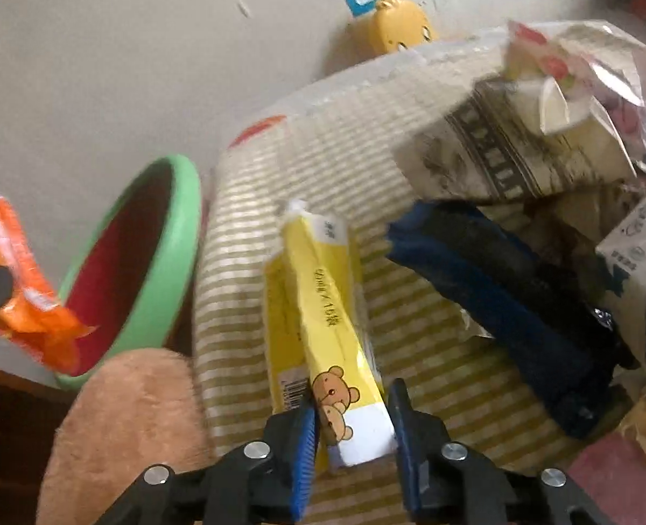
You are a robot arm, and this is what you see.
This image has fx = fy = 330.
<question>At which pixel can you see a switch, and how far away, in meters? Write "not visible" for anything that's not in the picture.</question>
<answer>not visible</answer>
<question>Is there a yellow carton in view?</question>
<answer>Yes</answer>
